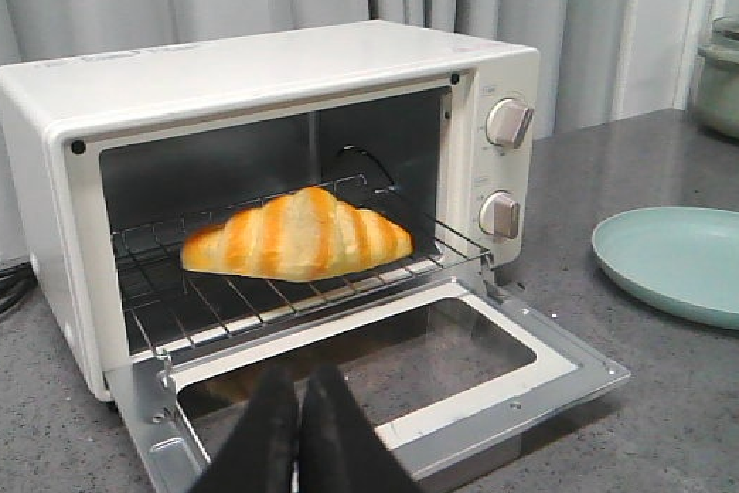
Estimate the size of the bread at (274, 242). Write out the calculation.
Physical size: about 13.8 cm
Edges: (183, 263), (382, 218)
Size in pixels = sqrt((382 - 183)^2 + (263 - 218)^2) = 204 px
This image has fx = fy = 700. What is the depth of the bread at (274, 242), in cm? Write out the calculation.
Distance = focal length * physical size / size in pixels = 700 * 13.8 / 204 = 47.4 cm
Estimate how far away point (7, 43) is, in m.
0.625
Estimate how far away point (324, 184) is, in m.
0.636
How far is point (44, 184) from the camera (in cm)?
40.5
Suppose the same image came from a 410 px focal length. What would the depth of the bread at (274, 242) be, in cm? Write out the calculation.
Distance = focal length * physical size / size in pixels = 410 * 13.8 / 204 = 27.7 cm
